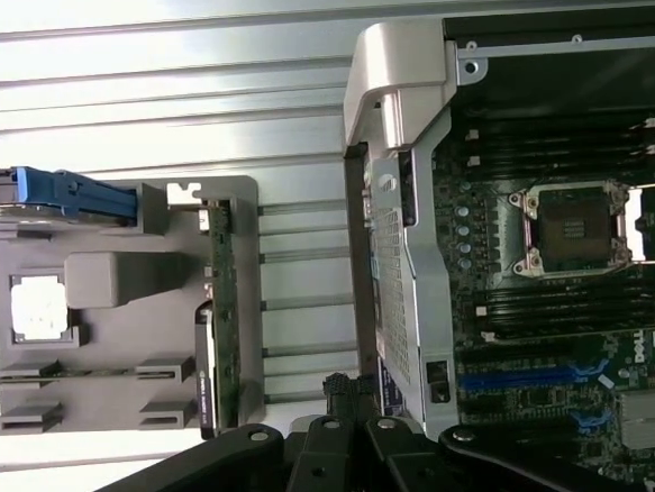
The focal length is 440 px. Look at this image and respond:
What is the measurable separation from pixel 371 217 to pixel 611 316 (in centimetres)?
21.3

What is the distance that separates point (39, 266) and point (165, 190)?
4.75 inches

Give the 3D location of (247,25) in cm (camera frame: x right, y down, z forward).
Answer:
(-6.6, -18.3, 36.9)

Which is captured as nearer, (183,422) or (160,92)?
(183,422)

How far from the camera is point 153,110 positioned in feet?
1.211

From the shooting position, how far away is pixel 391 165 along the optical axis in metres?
0.219

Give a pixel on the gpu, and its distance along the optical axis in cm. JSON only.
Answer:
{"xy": [223, 308], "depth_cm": 30.5}

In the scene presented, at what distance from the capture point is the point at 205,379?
0.950ft

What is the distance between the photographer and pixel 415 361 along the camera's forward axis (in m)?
0.213

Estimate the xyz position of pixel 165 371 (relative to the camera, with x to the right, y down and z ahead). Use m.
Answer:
(-0.126, 0.098, 0.340)

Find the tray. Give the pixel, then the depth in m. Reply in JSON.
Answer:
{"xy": [114, 318], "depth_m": 0.362}

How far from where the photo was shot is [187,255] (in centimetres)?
36.4

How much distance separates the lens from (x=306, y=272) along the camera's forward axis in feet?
1.214

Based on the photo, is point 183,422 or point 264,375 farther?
point 264,375

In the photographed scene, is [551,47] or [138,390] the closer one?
[551,47]

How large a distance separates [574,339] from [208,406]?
0.289 meters

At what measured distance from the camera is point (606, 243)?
35.4cm

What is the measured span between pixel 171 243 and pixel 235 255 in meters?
0.054

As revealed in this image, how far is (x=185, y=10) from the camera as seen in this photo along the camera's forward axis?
36.8cm
